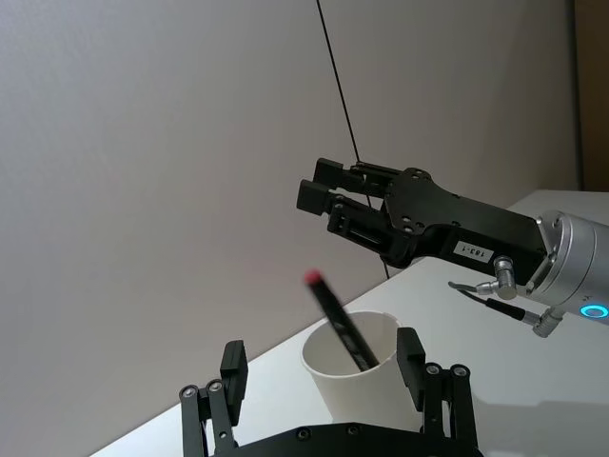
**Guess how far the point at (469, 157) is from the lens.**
67.3 centimetres.

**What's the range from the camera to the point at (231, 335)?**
50.1 centimetres.

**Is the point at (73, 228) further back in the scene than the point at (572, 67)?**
Nope.

